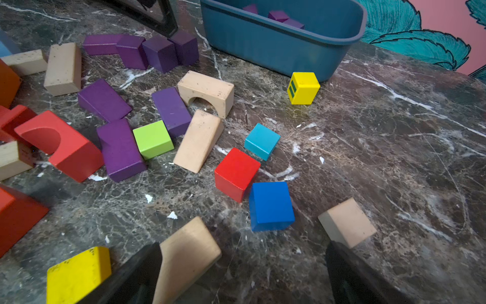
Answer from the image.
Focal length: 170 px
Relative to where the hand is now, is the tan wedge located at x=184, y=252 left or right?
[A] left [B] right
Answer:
A
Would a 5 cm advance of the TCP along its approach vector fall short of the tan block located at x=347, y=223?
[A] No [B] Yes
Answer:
A
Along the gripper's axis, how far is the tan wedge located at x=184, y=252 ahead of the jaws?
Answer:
1.0 cm
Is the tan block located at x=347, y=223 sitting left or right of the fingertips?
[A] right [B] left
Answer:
A
